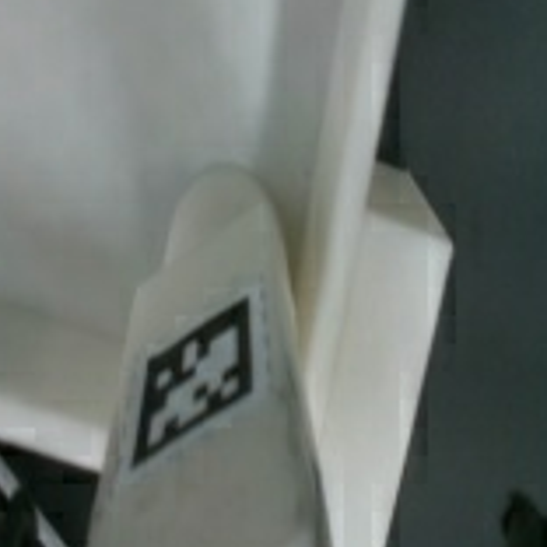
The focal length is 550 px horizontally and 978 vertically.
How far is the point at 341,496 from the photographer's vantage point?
13.6 cm

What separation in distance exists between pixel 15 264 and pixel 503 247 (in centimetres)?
13.4

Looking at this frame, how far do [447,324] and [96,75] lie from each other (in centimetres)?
10.5

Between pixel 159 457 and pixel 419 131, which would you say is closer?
pixel 159 457

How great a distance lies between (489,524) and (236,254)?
113 millimetres

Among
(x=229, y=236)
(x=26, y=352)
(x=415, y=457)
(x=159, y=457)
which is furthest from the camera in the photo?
(x=415, y=457)

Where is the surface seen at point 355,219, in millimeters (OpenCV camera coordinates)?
(18, -7, 121)

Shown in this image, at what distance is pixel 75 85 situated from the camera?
135 mm

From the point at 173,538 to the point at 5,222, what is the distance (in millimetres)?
95

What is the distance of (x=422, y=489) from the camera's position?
176 millimetres

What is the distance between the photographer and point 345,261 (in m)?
0.12

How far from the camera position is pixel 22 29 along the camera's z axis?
5.15 inches

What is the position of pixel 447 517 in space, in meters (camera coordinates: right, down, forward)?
(0.054, 0.043, 0.179)

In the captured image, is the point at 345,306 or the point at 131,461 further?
the point at 345,306

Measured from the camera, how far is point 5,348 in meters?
0.14

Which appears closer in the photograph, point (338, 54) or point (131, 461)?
point (131, 461)

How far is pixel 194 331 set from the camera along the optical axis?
0.327ft

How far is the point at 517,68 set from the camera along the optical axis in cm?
15.0

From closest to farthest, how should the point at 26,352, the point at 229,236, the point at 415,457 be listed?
1. the point at 229,236
2. the point at 26,352
3. the point at 415,457

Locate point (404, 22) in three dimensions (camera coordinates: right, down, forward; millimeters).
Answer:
(34, -36, 144)

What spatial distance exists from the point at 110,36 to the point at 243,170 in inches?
1.50

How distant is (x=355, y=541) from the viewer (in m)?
0.14

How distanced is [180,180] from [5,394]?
52 mm
